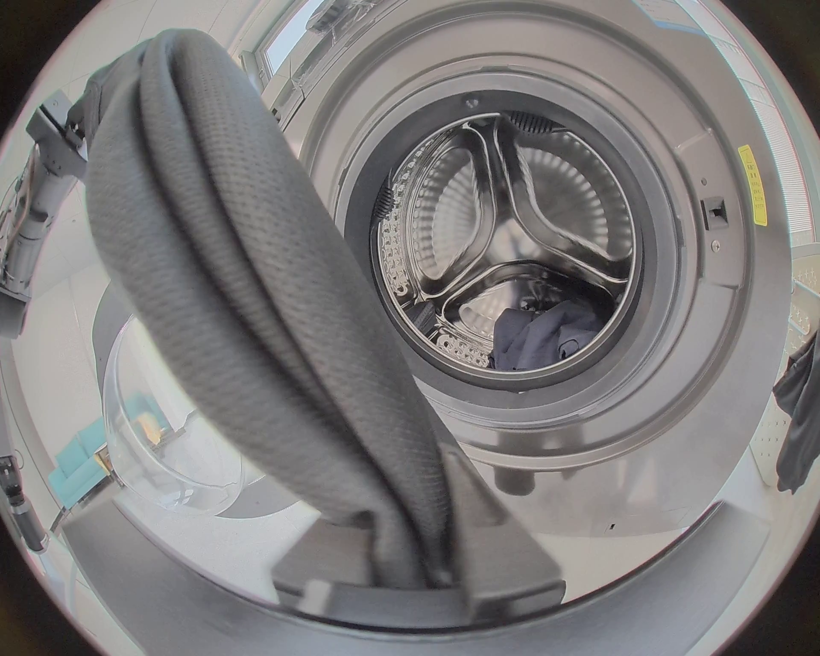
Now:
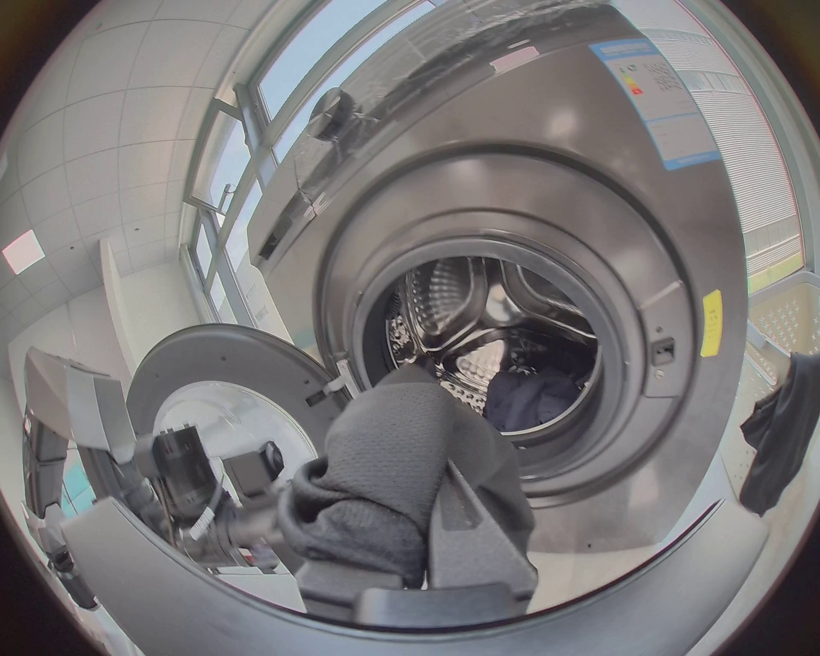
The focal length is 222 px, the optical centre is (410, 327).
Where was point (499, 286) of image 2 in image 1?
[507, 221]
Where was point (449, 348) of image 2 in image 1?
[452, 293]
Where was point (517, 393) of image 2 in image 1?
[531, 327]
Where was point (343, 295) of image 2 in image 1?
[327, 181]
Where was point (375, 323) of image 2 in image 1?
[363, 214]
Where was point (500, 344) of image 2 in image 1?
[509, 287]
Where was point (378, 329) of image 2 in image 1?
[366, 227]
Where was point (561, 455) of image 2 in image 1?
[602, 380]
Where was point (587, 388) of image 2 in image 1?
[624, 301]
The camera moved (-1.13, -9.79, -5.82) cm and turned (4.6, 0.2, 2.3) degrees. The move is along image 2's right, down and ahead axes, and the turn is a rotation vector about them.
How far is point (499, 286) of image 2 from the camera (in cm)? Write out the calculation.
In image 1: (507, 221)
Lens distortion: too large to triangulate
Depth ~ 43.6 cm
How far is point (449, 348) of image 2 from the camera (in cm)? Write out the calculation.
In image 1: (452, 293)
Lens distortion: small
Without the rotation = (452, 293) rotated by (-4.6, -0.2, -2.3) degrees = (450, 309)
Parallax in y = 309 - 348 = -39 px
Pixels from centre = 309 - 327 = -18 px
Depth = (focal length * move down - pixels from centre * move ahead) / parallax = (222 * (-9.79) - (-18) * (-5.82)) / (-39) = (-2173.38 - 104.76) / (-39) = -2278.14 / (-39) = 58.4 cm
